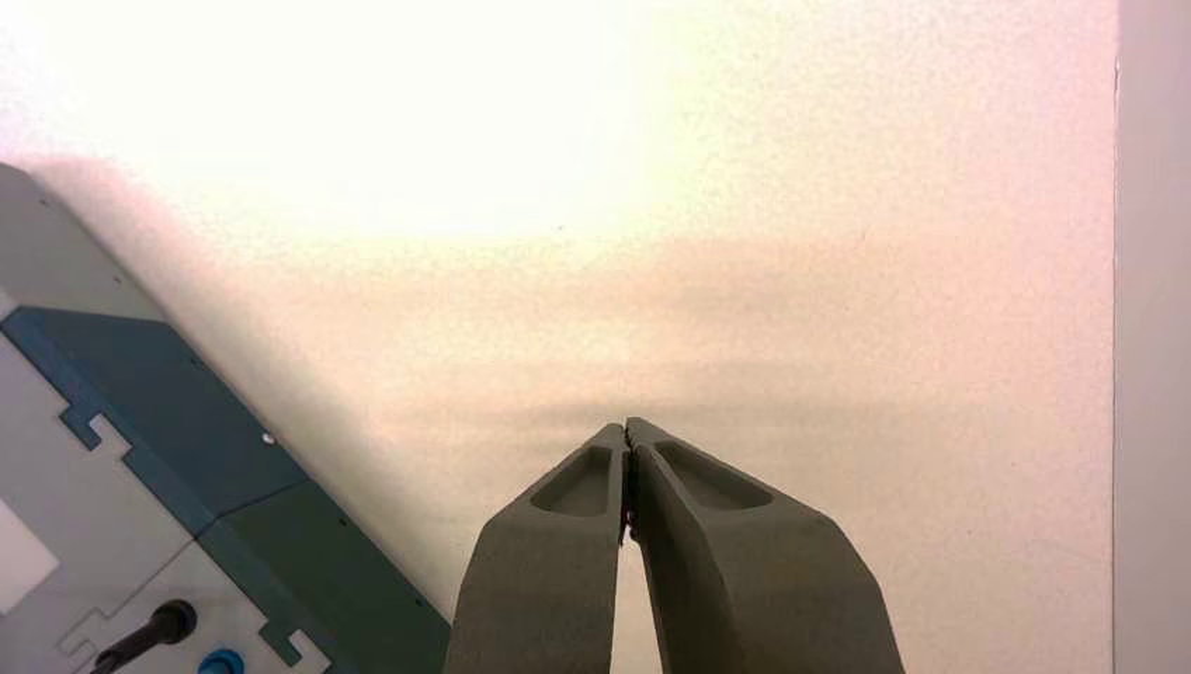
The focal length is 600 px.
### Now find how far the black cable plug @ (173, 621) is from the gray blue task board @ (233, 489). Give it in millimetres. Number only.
45

